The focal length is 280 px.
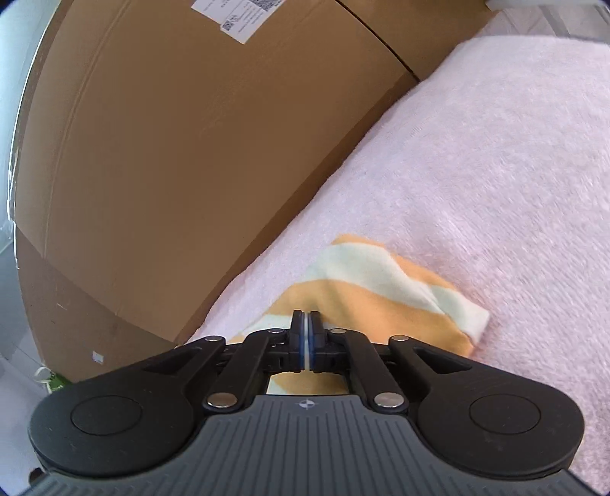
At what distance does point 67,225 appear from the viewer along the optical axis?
1.412 feet

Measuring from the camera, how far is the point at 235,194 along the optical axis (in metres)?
0.435

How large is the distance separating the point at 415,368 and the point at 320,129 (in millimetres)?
382

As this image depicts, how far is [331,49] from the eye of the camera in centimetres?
31.7

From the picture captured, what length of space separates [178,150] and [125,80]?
0.505 feet

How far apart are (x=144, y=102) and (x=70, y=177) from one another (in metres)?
0.218

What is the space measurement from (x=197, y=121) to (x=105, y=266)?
37.4cm

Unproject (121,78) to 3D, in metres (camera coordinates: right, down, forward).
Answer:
(-0.287, -0.263, 0.306)

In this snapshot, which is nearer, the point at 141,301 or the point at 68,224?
the point at 68,224

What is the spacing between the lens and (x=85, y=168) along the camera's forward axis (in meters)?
0.374

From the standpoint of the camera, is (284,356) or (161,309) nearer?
(284,356)

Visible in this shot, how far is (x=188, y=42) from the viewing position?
11.56 inches

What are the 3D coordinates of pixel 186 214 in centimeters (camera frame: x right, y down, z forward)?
(-20.5, -6.0, 44.5)

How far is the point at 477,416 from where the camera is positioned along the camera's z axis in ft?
0.151

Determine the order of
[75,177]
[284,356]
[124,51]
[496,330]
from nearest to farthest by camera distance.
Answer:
[284,356] → [496,330] → [124,51] → [75,177]

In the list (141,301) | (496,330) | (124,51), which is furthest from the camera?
(141,301)

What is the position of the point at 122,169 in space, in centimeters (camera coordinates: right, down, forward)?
(-30.9, -13.4, 38.7)

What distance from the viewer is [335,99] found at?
36.2 cm

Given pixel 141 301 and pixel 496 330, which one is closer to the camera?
pixel 496 330

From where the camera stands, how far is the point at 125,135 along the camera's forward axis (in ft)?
1.172

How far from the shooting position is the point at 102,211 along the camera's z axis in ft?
1.388

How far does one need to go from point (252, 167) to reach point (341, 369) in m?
0.371

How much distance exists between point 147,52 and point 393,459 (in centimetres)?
48.3
